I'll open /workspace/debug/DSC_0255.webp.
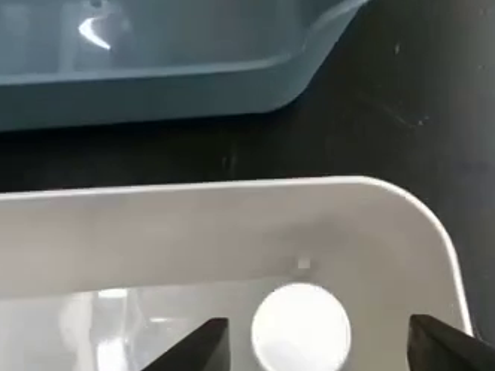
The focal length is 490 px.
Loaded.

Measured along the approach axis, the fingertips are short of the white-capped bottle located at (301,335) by 1.5 cm.
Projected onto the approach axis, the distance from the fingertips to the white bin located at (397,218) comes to 2.7 cm.
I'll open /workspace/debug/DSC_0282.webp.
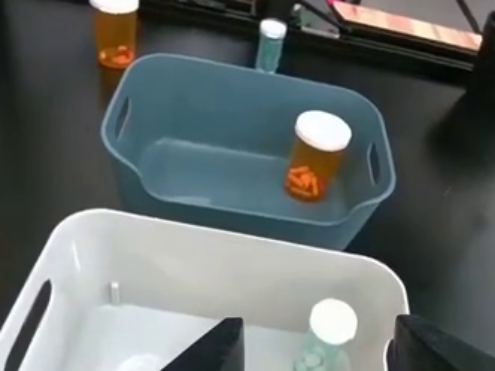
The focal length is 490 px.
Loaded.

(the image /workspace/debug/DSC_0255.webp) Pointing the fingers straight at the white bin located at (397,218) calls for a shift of 1.9 cm to the right and 2.0 cm up.
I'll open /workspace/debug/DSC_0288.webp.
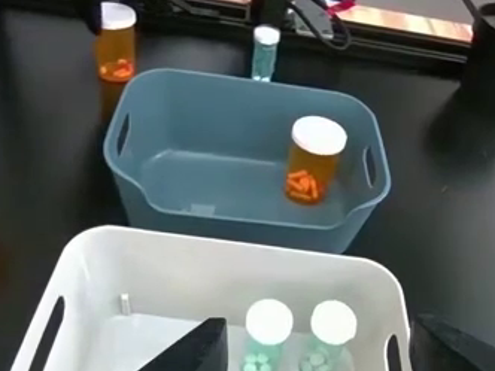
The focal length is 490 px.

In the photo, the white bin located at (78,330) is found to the left of the gripper.
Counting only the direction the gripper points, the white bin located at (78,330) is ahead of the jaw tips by 15.8 cm.
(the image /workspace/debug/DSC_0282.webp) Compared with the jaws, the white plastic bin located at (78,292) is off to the left.
